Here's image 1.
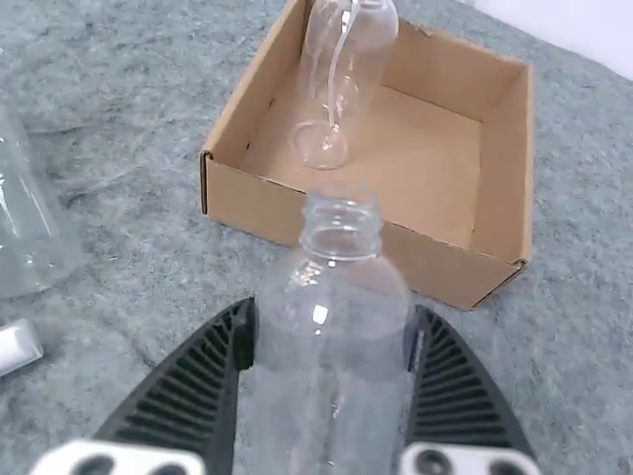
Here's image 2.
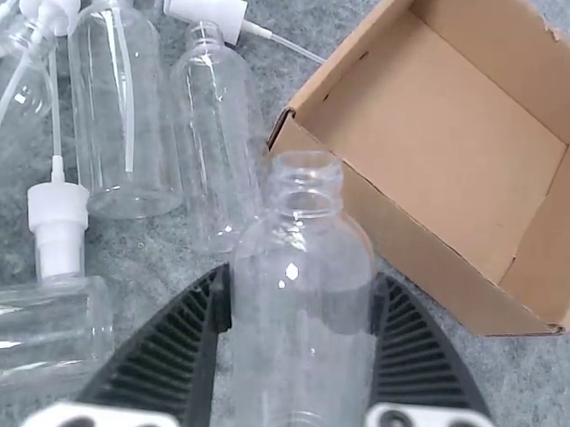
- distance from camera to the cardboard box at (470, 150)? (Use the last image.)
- 0.27 m
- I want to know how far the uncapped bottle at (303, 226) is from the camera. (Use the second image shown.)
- 0.13 m
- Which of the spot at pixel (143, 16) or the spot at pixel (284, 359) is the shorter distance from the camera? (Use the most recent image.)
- the spot at pixel (284, 359)
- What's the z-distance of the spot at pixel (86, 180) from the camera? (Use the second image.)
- 0.20 m
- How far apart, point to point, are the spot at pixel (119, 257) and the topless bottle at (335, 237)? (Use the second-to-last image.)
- 0.14 m
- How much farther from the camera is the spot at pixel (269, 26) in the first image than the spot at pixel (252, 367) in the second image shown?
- 0.21 m
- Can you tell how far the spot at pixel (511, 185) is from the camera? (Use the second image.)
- 0.27 m
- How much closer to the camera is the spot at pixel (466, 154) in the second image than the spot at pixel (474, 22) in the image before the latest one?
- 0.14 m
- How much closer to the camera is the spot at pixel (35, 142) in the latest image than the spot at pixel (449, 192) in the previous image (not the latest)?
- 0.08 m
